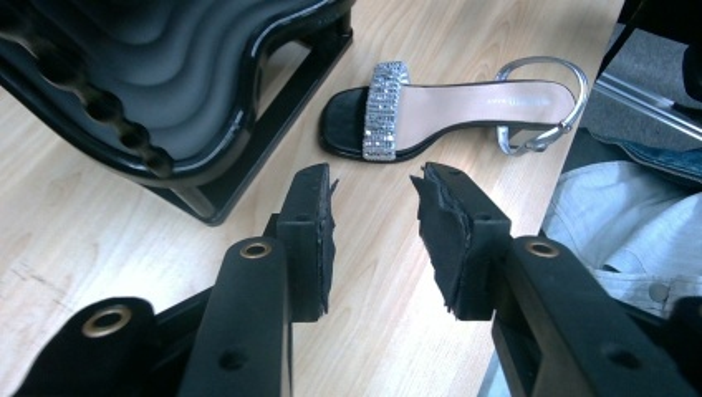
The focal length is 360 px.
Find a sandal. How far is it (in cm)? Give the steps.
Location: (386, 119)
Edges: (322, 114), (584, 104)
Size in pixels = sqrt((584 - 322)^2 + (114 - 104)^2) = 262 px
True size: about 24.6 cm
Depth = focal length * true size / size in pixels = 360 * 24.6 / 262 = 33.8 cm
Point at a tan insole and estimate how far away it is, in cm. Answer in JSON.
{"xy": [522, 103], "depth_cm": 33.5}
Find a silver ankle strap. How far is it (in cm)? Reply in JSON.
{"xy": [515, 148], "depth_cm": 35.2}
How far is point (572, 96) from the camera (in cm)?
33.4
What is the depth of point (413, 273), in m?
0.323
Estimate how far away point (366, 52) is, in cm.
41.0
